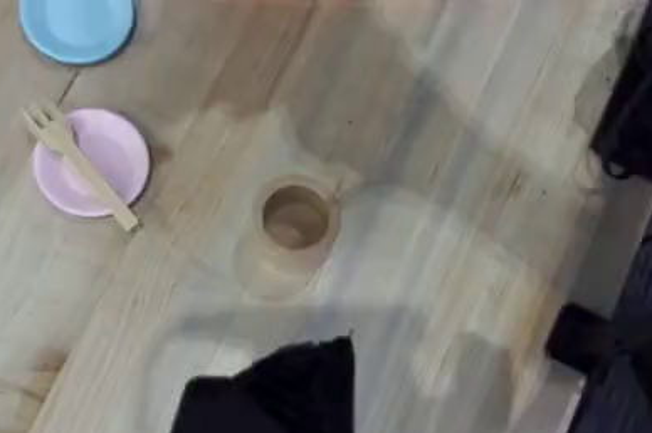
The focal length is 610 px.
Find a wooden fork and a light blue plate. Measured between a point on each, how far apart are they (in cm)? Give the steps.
Wooden fork: at (47, 119), depth ≈ 44.3 cm
Light blue plate: at (78, 31), depth ≈ 45.1 cm
Offset in the image plane ≈ 7.0 cm
Depth offset = 45.1 - 44.3 = 0.8 cm
Total distance = √(offset in the image plane² + depth offset²) = √(7.0² + 0.8²) = 7.0 cm
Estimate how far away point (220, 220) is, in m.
0.45
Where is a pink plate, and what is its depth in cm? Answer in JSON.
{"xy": [111, 141], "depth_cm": 44.3}
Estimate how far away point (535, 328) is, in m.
0.48
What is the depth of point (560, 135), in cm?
49.6
